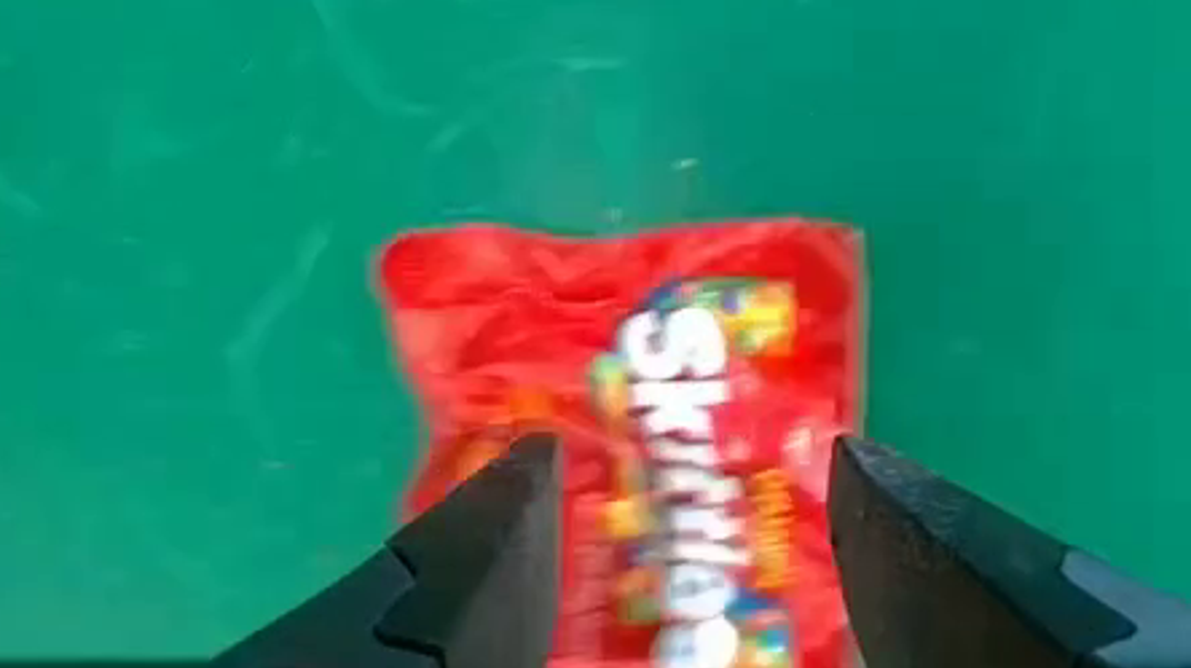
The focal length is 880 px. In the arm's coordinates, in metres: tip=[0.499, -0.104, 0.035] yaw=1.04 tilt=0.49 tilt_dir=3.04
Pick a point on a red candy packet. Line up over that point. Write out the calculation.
Red candy packet: at (666, 344)
Where the gripper would land: (735, 473)
Offset right in the image ≈ -0.010 m
Offset up in the image ≈ 0.019 m
Image right, in the arm's axes = (cos(yaw), sin(yaw)) = (cos(1.04), sin(1.04)) = (0.506, 0.862)
Image up, in the arm's axes = (-sin(yaw), cos(yaw)) = (-0.862, 0.506)
Move = offset right · image right + offset up · image up = -0.010 · (0.506, 0.862) + 0.019 · (-0.862, 0.506) = (-0.021, 0.001) m
Goal = tip + move = (0.499, -0.104) + (-0.021, 0.001) = (0.478, -0.103) m
Distance to move = √((-0.021)² + 0.001²) = 0.021 m
Lined up before the move (within 0.02 m)? 0.021 ≥ 0.02, so no
